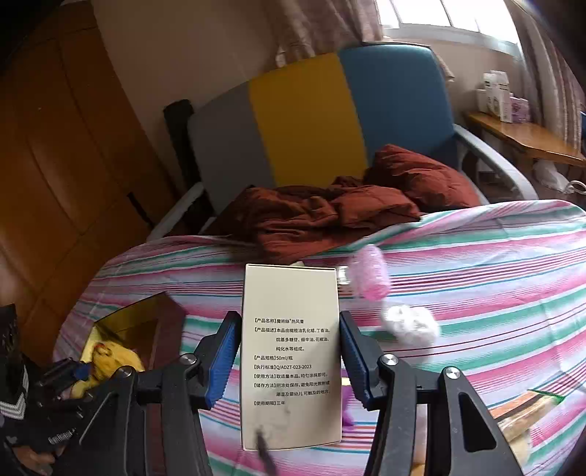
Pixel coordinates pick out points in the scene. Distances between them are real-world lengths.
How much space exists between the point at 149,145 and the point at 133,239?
657mm

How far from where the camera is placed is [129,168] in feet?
3.438

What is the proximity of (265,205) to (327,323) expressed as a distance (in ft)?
0.889

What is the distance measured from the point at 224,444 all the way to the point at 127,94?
5.859 ft

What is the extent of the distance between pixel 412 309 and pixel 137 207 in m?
1.417

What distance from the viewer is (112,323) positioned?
1.183ft

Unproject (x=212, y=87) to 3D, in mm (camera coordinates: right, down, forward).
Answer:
(-400, -895, 900)

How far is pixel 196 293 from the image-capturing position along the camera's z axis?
14.76 inches

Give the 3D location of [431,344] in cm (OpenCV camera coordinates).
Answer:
(15.2, 9.3, 19.0)

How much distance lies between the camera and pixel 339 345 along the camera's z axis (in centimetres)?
10.7

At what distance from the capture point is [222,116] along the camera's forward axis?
0.808 metres

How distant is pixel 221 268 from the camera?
402 mm

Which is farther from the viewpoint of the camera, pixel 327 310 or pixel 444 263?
pixel 444 263

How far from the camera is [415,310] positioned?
0.197 m

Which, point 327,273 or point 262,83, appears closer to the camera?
point 327,273

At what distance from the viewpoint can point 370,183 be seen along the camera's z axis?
54.3 cm

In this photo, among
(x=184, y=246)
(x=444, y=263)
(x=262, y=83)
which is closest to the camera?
(x=444, y=263)

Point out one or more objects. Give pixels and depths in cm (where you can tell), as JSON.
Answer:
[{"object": "wooden shelf", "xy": [524, 139]}, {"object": "maroon blanket", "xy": [341, 209], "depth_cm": 33.6}, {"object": "cream product box", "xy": [291, 352], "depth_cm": 10.2}, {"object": "striped sheet", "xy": [476, 264], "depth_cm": 22.6}]
